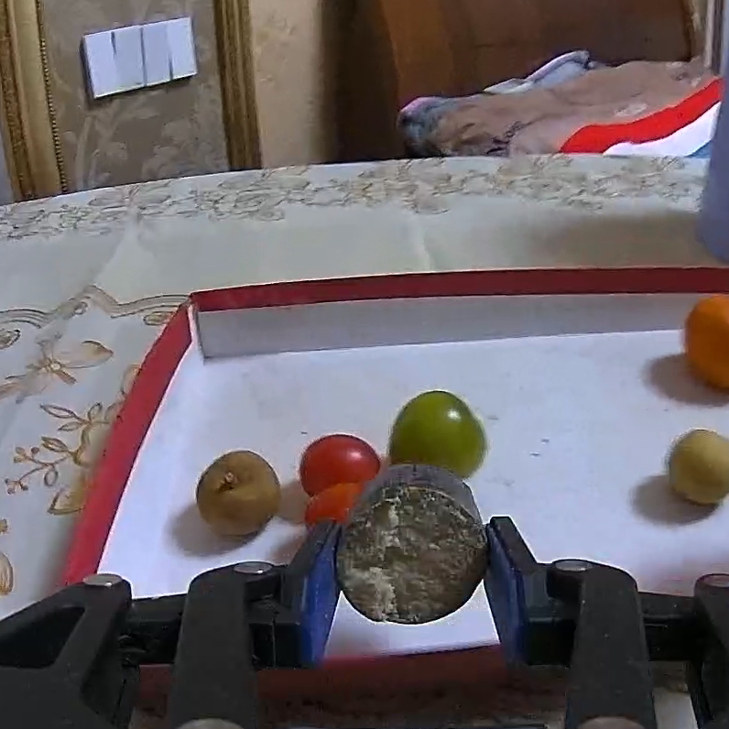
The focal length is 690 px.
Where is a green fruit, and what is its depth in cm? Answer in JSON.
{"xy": [437, 433], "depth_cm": 23.2}
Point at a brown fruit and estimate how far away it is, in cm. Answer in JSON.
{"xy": [237, 493], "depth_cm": 21.5}
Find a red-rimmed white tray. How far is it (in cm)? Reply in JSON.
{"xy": [327, 288], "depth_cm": 31.4}
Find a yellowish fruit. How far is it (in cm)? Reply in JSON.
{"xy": [704, 465], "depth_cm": 22.4}
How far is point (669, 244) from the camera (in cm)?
45.1
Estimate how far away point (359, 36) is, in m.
1.142
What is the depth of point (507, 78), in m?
1.401
